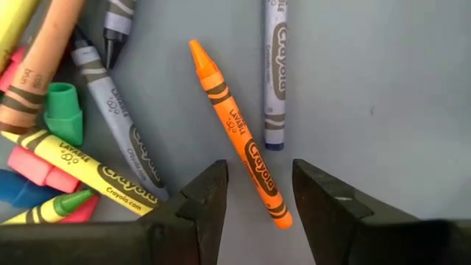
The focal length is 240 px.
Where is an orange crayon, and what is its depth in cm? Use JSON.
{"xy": [215, 87], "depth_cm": 9.0}
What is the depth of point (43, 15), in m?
0.070
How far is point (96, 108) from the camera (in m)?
0.091
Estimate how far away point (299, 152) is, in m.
0.111
